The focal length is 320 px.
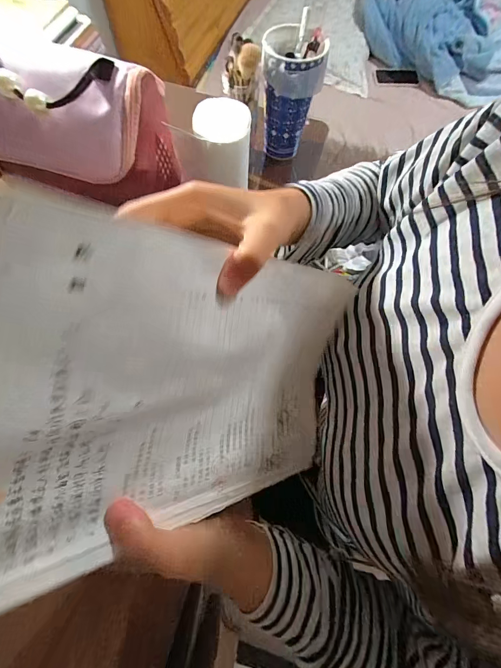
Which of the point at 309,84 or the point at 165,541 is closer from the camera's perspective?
the point at 165,541

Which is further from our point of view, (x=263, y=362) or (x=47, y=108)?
(x=47, y=108)

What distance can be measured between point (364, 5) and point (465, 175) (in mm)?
1424

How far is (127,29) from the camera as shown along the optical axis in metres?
0.97

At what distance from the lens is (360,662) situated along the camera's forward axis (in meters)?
0.27

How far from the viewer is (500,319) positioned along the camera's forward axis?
17.6cm

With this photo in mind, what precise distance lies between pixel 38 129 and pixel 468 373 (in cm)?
46.4

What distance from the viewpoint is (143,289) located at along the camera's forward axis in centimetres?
14.9

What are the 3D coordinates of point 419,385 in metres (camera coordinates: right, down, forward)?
(0.111, 0.033, 0.218)

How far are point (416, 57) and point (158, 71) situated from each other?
0.93 meters

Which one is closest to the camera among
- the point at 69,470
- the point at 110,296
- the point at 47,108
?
the point at 110,296

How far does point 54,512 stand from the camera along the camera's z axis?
164mm

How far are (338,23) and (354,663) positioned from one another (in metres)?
1.57

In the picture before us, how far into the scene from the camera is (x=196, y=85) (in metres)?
1.04

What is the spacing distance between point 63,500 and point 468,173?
1.026 ft

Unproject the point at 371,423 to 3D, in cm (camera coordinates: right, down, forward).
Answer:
(9.0, 6.6, 25.2)

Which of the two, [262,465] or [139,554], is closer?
[139,554]

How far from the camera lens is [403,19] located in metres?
1.09

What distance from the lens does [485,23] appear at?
3.704 ft

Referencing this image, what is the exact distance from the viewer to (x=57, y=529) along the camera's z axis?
0.17m

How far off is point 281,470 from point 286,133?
1.585 ft

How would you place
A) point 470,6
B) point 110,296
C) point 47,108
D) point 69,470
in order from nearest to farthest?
point 110,296 < point 69,470 < point 47,108 < point 470,6

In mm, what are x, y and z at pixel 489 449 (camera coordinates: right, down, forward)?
(121, 57, 171)
